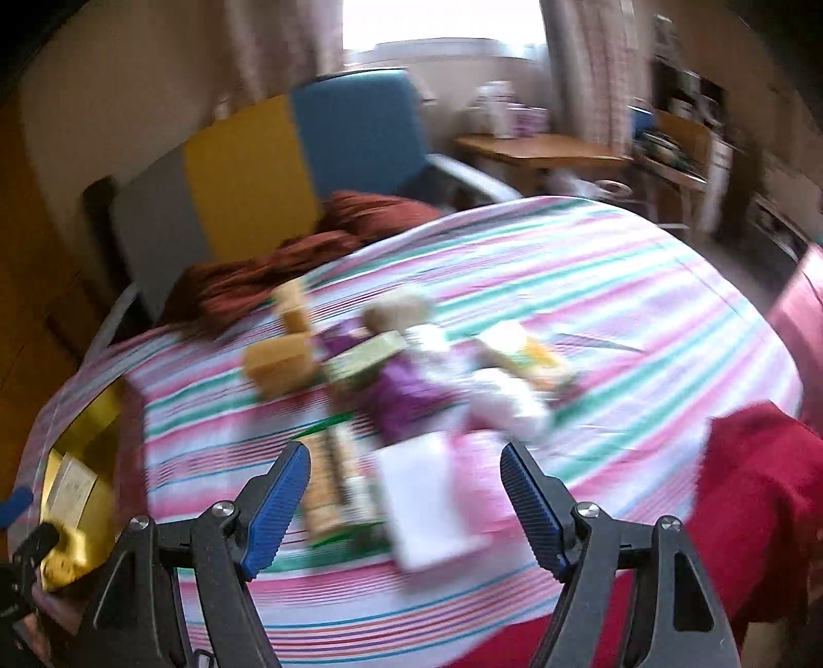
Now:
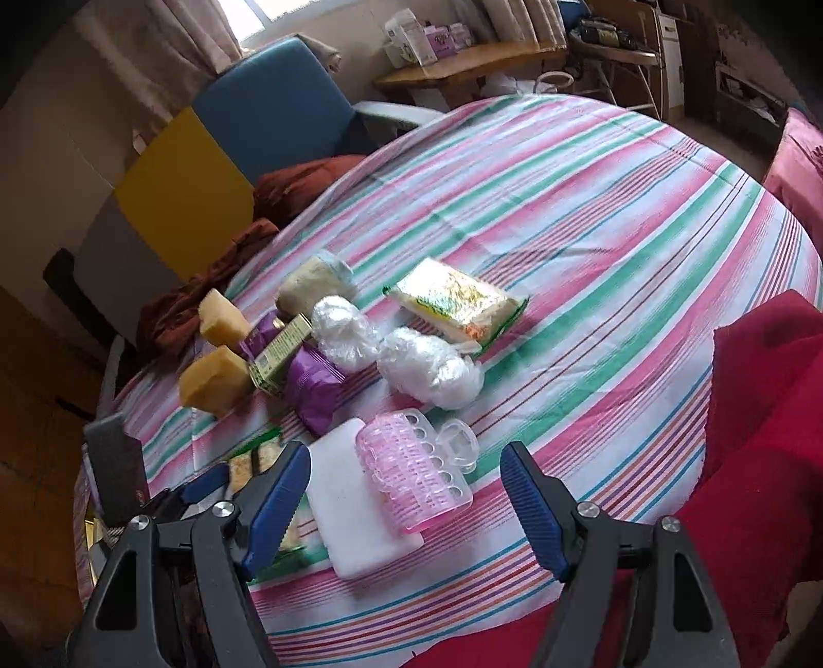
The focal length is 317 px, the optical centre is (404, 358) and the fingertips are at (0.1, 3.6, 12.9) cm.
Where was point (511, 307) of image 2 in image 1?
[570, 375]
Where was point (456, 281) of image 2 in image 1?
[533, 345]
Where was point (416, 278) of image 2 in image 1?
[495, 333]
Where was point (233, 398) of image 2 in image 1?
[293, 385]
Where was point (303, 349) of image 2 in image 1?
[391, 362]
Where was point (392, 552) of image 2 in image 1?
[463, 547]
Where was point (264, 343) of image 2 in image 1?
[347, 345]
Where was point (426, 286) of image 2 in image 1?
[509, 342]
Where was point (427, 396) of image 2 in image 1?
[506, 426]
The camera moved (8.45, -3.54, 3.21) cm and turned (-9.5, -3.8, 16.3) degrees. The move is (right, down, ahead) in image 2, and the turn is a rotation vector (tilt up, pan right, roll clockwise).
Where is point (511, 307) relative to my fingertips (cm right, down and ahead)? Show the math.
In image 1: (570, 375)
Lens distortion: too large to triangulate
Depth ≈ 20.5 cm
Right of the camera ≈ 7.3 cm
Down from the camera ≈ -3.5 cm
Offset = (right, down, depth) - fingertips = (7.3, -3.5, 20.5) - (0.1, 3.6, 12.9) = (7.2, -7.1, 7.6) cm
Between the fingers? no
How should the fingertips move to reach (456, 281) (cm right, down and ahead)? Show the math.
In image 1: (533, 345)
Lens distortion: too large to triangulate
Depth ≈ 23.0 cm
Right of the camera ≈ 3.9 cm
Down from the camera ≈ -5.8 cm
Offset = (right, down, depth) - fingertips = (3.9, -5.8, 23.0) - (0.1, 3.6, 12.9) = (3.8, -9.4, 10.1) cm
Between the fingers? no
